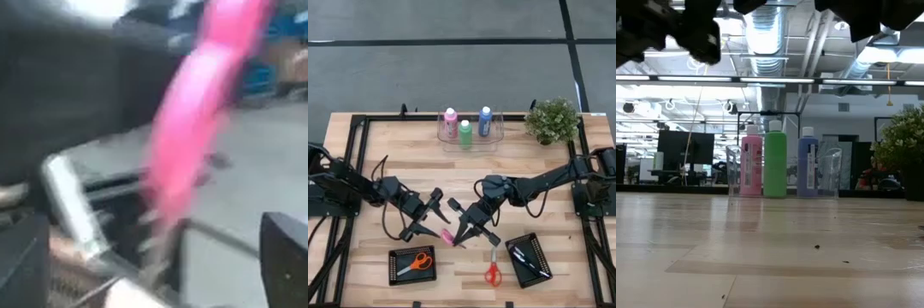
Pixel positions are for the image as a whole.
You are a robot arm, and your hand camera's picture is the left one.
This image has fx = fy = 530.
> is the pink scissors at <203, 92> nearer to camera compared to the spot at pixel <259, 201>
Yes
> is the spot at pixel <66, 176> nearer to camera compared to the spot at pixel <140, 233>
Yes
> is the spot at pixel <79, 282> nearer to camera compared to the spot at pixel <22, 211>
Yes
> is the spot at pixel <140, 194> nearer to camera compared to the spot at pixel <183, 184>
No
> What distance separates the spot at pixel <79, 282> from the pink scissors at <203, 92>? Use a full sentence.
The vector from the spot at pixel <79, 282> to the pink scissors at <203, 92> has a length of 34.8 cm.
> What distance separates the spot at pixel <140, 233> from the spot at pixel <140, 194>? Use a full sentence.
The Euclidean distance from the spot at pixel <140, 233> to the spot at pixel <140, 194> measures 5.5 cm.
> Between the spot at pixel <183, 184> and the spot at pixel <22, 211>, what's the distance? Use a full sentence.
The distance separating the spot at pixel <183, 184> and the spot at pixel <22, 211> is roughly 55.4 cm.
